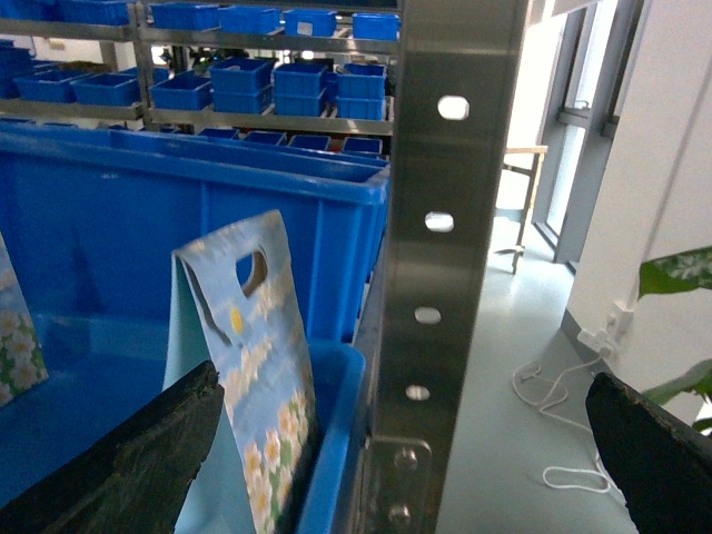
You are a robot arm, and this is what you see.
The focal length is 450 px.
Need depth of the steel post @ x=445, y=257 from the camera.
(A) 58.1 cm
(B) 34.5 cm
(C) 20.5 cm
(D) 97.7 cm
(C) 20.5 cm
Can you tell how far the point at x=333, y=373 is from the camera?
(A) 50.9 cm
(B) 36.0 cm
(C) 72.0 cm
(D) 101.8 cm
(B) 36.0 cm
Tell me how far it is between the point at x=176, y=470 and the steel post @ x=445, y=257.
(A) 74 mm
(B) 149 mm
(B) 149 mm
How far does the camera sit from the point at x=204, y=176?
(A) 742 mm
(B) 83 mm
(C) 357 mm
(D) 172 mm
(C) 357 mm
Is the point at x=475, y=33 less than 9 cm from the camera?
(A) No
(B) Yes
(A) No
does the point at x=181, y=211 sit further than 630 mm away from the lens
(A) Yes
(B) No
(B) No
